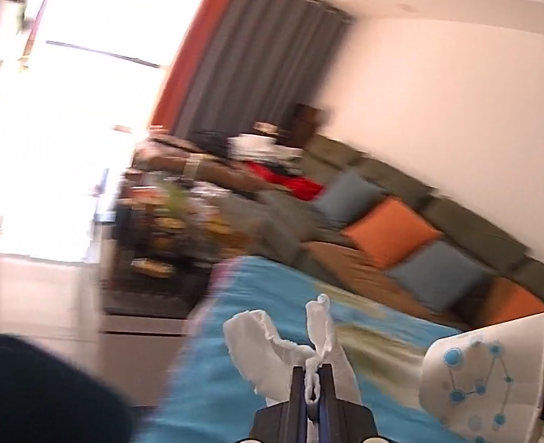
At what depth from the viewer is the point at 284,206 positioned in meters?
2.328

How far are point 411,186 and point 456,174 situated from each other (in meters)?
0.327

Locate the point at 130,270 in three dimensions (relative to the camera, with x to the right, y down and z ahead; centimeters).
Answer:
(-41.8, 13.1, 101.9)

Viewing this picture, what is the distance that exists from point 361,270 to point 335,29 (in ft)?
10.180

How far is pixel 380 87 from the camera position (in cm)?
311.5

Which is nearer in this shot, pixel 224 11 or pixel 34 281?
pixel 34 281

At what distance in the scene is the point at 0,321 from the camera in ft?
3.579

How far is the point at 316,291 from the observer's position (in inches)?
19.71

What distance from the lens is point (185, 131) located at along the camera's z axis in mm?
3601

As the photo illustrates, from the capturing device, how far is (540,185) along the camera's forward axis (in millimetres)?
1711

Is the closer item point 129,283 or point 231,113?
point 129,283

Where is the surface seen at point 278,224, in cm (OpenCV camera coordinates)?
(4.2, 1.7, 223.7)

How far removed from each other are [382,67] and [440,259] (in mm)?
2188

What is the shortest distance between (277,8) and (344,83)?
1.082m

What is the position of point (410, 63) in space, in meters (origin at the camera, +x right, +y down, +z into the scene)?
(1.163, -1.435, 2.860)

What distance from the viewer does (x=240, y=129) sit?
3.812 metres

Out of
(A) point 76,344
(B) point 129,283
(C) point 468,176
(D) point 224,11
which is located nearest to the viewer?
(B) point 129,283

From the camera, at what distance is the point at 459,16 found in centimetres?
240.4

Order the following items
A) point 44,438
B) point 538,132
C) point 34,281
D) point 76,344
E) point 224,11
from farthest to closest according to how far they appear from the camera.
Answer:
point 224,11, point 538,132, point 34,281, point 76,344, point 44,438

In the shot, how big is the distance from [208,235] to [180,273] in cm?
14.4

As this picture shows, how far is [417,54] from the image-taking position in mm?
2824

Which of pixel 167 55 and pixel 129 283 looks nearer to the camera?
pixel 129 283

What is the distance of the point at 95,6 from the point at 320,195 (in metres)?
2.948
